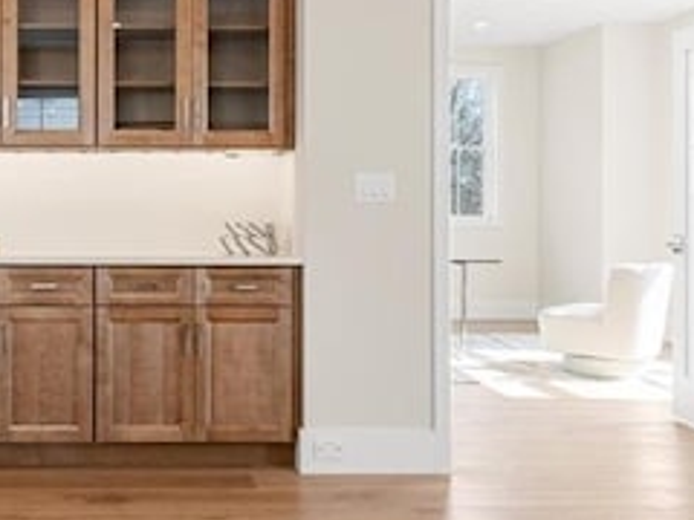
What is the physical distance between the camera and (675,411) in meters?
5.91

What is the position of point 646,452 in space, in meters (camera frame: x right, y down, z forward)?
(1.35, 0.89, 5.15)

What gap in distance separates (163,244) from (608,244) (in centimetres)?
532

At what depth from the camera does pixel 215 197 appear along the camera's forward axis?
4.98 metres

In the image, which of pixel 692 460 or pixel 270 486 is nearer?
pixel 270 486

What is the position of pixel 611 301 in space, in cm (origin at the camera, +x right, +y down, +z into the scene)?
(170, 26, 720)

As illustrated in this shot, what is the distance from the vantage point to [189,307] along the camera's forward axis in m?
4.32

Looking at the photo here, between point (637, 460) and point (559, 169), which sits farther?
point (559, 169)

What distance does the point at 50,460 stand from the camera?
432 cm

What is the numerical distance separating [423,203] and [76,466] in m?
1.93

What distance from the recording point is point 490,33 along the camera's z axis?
31.4 feet

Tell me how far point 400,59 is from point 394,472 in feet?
5.94

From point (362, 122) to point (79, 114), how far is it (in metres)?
1.28

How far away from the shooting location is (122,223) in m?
4.91

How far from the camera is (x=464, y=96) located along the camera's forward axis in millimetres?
10407

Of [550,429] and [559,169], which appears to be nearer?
[550,429]

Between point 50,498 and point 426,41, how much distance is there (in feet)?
8.28

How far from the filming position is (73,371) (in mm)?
4211

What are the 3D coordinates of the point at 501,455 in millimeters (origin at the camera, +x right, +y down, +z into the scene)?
(674, 894, 4937)

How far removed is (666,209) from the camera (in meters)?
9.47

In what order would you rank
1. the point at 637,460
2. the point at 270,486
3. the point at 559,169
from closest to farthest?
the point at 270,486 → the point at 637,460 → the point at 559,169

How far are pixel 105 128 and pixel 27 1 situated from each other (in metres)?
0.70

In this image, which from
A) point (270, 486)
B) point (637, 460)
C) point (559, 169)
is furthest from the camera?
point (559, 169)
